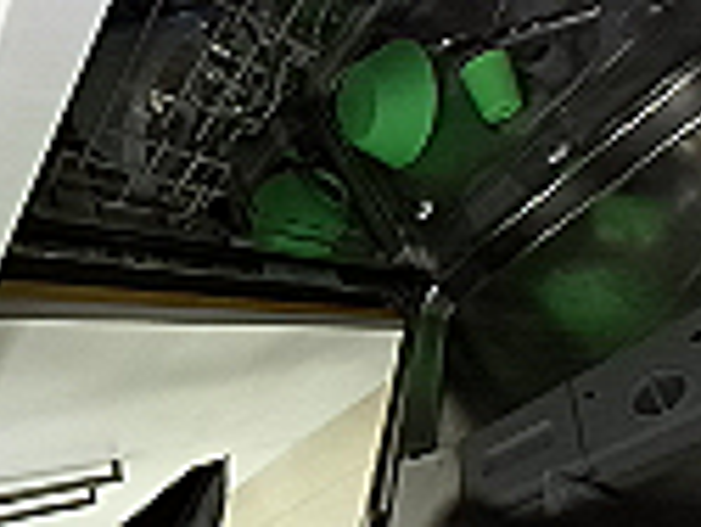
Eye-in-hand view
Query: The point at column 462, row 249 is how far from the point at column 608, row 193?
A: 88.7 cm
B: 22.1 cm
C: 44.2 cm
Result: B: 22.1 cm
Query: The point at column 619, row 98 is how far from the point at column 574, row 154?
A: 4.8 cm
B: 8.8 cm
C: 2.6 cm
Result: B: 8.8 cm
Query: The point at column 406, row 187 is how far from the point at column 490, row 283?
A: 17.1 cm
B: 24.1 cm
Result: B: 24.1 cm
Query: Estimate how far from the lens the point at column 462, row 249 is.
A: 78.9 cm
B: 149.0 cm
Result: A: 78.9 cm
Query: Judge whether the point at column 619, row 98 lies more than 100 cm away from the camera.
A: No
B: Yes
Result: A: No
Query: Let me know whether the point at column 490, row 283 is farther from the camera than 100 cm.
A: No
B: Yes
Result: A: No
